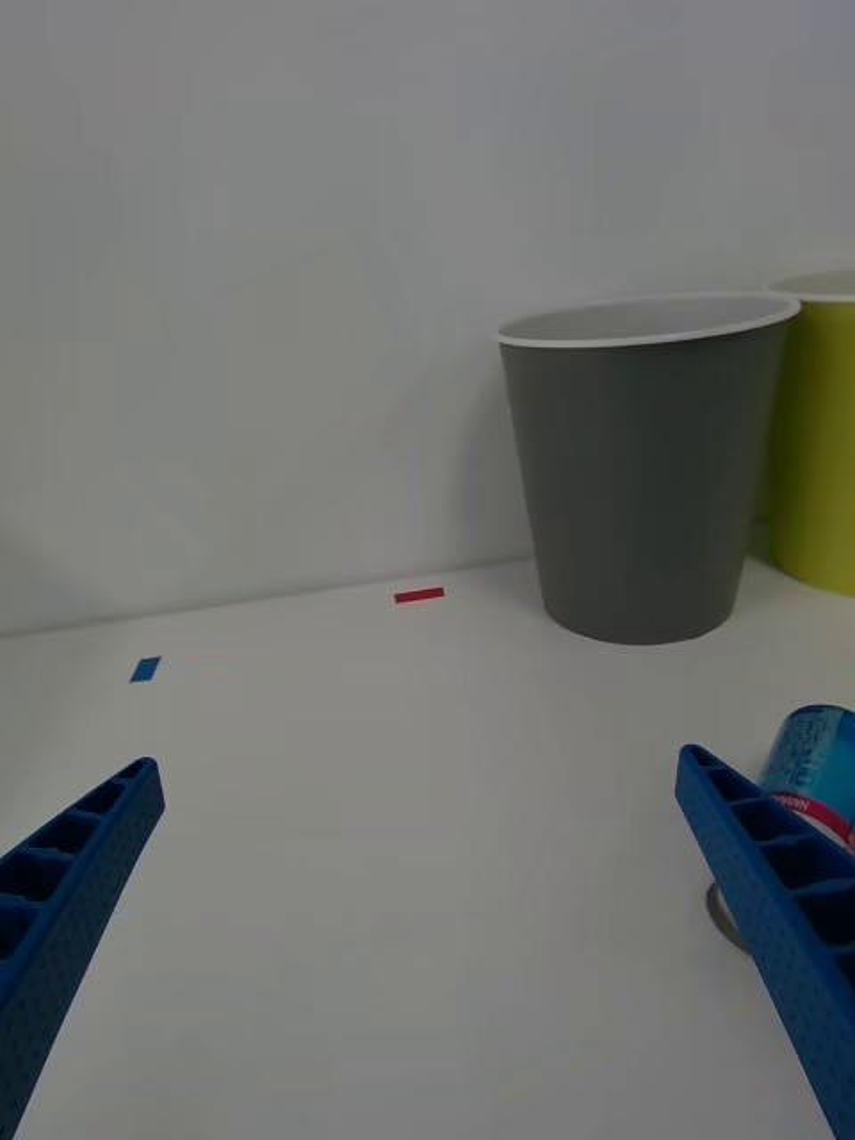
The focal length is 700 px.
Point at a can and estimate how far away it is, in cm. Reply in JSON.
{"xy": [800, 782], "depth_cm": 32.4}
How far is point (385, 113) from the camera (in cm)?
52.1
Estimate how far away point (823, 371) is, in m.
0.50
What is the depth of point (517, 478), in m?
0.66
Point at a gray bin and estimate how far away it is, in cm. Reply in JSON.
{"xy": [642, 471], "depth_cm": 45.9}
